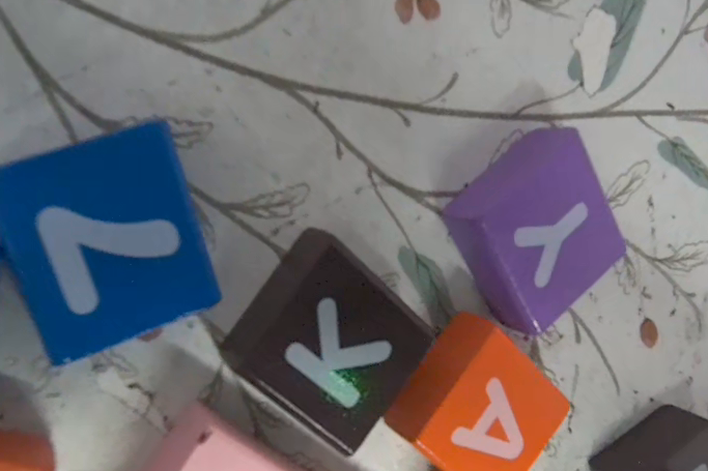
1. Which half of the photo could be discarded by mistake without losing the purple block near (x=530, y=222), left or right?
Left
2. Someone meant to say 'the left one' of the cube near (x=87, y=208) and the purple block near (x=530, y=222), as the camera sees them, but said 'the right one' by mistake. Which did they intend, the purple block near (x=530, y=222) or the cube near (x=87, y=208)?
The cube
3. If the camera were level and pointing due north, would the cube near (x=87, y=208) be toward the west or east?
West
